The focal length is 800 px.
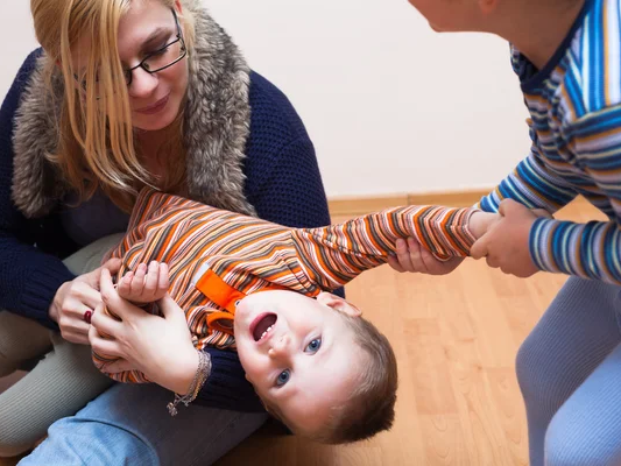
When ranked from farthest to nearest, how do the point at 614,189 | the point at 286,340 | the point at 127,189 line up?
1. the point at 127,189
2. the point at 286,340
3. the point at 614,189

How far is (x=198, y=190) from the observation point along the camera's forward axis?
4.98 ft

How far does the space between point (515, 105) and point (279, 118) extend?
4.26ft

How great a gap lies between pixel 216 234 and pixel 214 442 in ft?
1.41

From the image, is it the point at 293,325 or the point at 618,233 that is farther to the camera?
the point at 293,325

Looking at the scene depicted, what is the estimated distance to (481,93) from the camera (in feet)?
8.53

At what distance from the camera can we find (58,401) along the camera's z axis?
1.56m

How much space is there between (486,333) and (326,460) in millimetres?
590

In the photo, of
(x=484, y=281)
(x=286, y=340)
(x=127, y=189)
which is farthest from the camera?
(x=484, y=281)

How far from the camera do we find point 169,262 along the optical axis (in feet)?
4.67

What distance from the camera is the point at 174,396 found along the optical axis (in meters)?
1.51

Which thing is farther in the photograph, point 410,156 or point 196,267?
point 410,156

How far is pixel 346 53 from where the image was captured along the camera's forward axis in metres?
2.55

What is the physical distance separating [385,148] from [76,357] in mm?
1412

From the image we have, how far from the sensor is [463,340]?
78.7 inches

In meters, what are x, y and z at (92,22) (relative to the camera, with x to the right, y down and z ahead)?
(-0.35, -0.34, 1.29)

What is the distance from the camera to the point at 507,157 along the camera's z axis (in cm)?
268

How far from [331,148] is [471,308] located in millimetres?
814

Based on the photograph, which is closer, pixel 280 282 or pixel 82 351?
pixel 280 282

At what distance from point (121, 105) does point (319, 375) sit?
56cm

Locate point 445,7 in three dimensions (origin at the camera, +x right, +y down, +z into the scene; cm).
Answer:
(17, -28, 98)

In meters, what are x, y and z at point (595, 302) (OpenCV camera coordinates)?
(0.43, 0.10, 1.20)

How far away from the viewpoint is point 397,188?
273 centimetres
